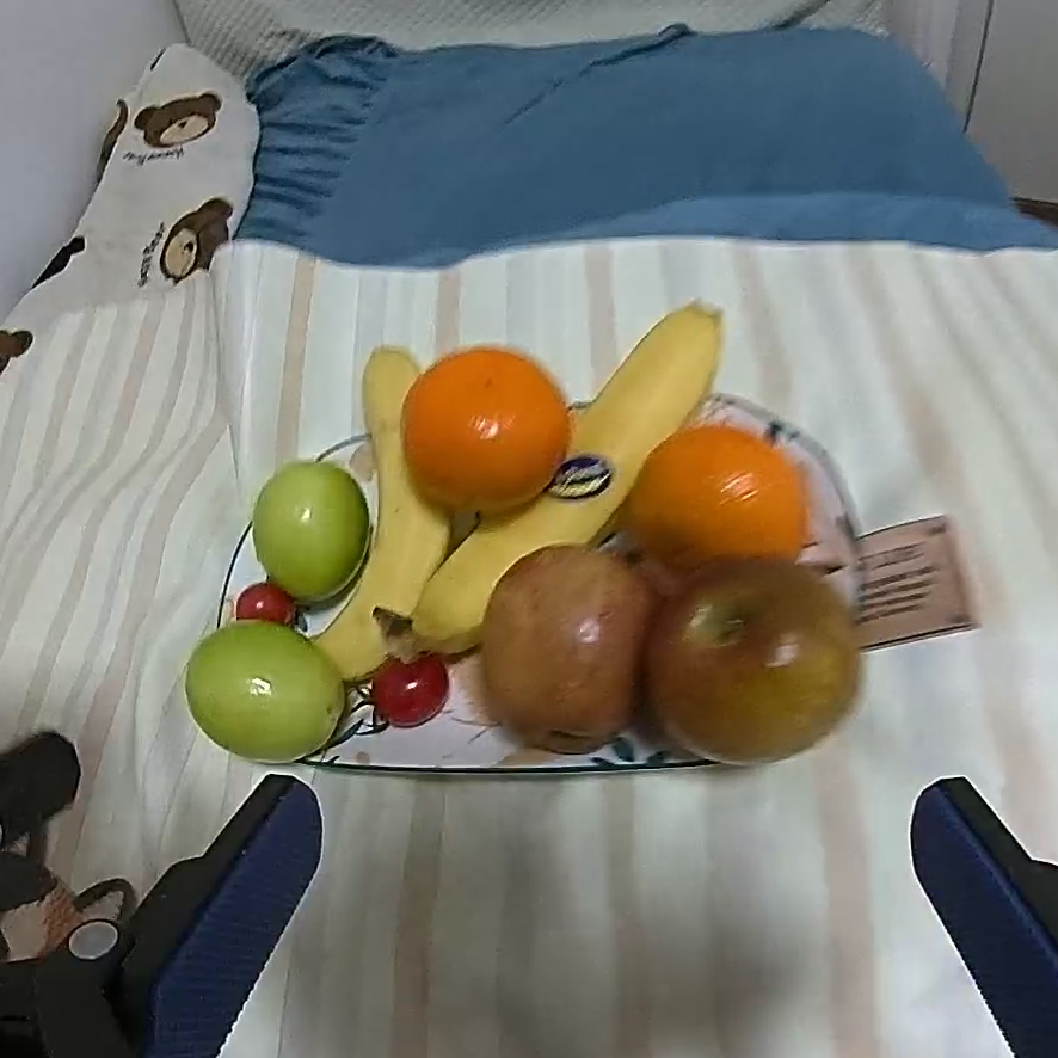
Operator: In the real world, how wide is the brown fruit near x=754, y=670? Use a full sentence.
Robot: The true width of the brown fruit near x=754, y=670 is 6.0 centimeters.
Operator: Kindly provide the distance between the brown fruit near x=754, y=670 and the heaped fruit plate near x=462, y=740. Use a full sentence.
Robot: Taking depth into account, the brown fruit near x=754, y=670 and the heaped fruit plate near x=462, y=740 are 12.2 centimeters apart.
